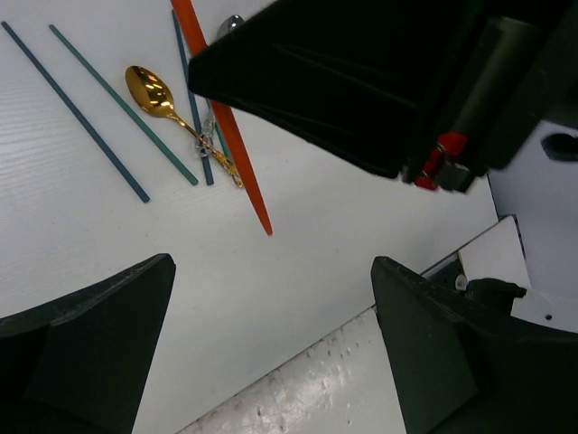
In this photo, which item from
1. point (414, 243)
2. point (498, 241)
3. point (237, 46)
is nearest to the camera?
point (237, 46)

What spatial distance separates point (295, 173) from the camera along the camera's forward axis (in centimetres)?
43.0

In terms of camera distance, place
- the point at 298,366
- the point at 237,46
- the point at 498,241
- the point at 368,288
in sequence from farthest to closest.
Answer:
1. the point at 498,241
2. the point at 368,288
3. the point at 298,366
4. the point at 237,46

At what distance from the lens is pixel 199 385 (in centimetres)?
35.8

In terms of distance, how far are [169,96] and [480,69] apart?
1.062 ft

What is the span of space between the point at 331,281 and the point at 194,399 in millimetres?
205

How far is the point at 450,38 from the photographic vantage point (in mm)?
81

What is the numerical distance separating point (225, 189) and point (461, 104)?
0.316 metres

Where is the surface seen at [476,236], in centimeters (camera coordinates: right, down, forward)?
(33.0, 2.4, 60.6)

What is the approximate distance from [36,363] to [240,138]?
10.2cm

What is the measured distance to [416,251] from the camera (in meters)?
0.529

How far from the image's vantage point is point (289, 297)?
416 millimetres

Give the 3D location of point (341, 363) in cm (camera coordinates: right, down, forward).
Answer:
(7.2, 17.9, 44.7)

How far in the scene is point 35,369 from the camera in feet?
0.223

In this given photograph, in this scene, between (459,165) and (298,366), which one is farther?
(298,366)

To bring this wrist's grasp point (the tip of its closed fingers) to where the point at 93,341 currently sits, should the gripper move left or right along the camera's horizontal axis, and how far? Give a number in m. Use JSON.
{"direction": "left", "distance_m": 0.043}

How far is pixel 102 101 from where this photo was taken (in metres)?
0.328

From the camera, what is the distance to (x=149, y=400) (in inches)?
13.15

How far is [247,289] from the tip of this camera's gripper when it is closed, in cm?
25.1

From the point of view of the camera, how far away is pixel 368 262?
480 millimetres

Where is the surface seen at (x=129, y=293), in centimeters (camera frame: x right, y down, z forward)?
(-4.8, 2.2, 10.8)

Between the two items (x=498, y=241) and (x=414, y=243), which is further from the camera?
(x=498, y=241)

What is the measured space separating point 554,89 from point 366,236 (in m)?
0.410

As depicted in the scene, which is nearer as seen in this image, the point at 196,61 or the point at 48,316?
the point at 48,316

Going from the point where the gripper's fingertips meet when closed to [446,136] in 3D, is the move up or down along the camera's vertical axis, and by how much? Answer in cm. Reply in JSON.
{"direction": "up", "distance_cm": 4.0}

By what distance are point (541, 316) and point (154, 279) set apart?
1.318 ft

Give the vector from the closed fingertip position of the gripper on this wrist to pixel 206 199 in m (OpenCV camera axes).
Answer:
(-0.078, -0.041, 0.224)
